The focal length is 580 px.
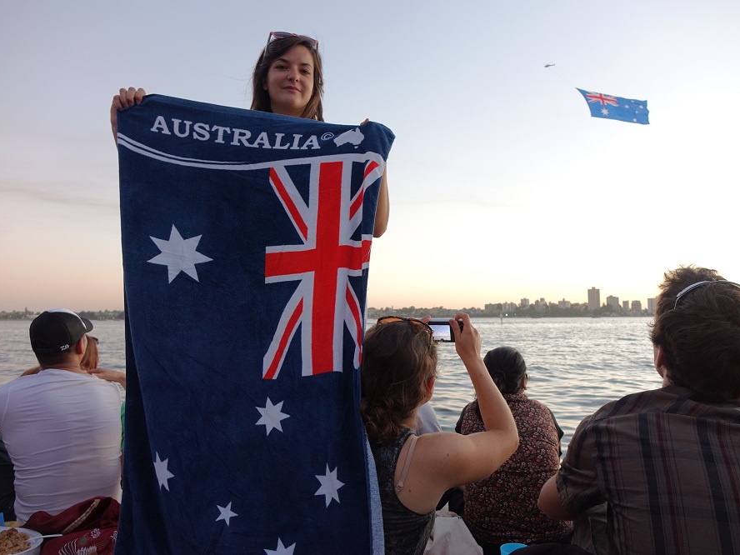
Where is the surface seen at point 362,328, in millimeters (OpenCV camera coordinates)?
(-22, 145, 1633)

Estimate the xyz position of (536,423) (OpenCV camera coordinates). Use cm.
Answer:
(82, 72, 283)

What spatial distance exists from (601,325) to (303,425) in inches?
2120

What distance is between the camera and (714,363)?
1.46 metres

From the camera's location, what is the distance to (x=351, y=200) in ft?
5.60

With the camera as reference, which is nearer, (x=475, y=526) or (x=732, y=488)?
(x=732, y=488)

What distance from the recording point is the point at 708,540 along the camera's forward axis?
4.25 ft

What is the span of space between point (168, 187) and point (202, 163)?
0.41 feet

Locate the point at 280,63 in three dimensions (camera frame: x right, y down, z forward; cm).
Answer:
(-32, -77, 210)

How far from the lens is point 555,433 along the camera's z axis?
2.88 meters

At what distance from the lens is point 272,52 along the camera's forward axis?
2.11m

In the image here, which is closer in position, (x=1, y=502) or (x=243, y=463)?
(x=243, y=463)

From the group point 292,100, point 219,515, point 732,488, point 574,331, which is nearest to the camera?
point 732,488

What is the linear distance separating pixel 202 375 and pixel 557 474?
105cm

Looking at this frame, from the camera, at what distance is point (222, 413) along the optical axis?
64.9 inches

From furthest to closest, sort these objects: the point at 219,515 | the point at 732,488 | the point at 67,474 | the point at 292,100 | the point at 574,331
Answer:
the point at 574,331 → the point at 67,474 → the point at 292,100 → the point at 219,515 → the point at 732,488

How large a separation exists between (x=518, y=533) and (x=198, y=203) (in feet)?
6.98

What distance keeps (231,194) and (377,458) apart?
886 millimetres

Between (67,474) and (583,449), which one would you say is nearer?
(583,449)

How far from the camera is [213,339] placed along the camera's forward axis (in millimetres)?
1680

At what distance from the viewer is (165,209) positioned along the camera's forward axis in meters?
1.76

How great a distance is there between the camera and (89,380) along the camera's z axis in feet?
9.09

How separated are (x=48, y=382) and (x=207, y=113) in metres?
1.68
